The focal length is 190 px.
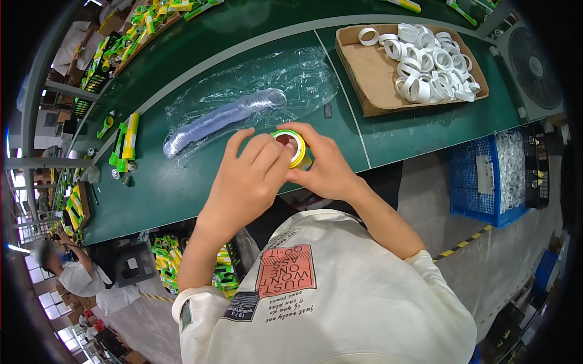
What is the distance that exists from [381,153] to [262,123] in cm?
27.1

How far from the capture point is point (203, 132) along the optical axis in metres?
0.40

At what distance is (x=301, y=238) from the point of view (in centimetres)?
40.6

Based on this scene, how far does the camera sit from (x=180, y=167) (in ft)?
1.46

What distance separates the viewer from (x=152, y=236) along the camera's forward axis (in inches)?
51.24

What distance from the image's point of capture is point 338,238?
34.5 cm

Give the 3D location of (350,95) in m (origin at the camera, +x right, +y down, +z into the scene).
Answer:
(0.135, -0.206, 0.370)

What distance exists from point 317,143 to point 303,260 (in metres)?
0.21

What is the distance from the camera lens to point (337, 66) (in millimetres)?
369

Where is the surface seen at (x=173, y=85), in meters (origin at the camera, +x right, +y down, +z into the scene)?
(-0.373, -0.323, 0.446)

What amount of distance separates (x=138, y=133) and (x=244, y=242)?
3.095 feet

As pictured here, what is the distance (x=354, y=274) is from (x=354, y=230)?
15.7cm

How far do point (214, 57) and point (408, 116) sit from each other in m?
0.55

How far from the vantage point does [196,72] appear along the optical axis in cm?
43.4

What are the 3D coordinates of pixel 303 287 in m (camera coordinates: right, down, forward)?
(0.018, 0.145, 0.244)

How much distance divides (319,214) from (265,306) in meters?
0.36

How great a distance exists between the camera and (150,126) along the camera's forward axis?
46.3cm

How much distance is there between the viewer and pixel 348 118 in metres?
0.38
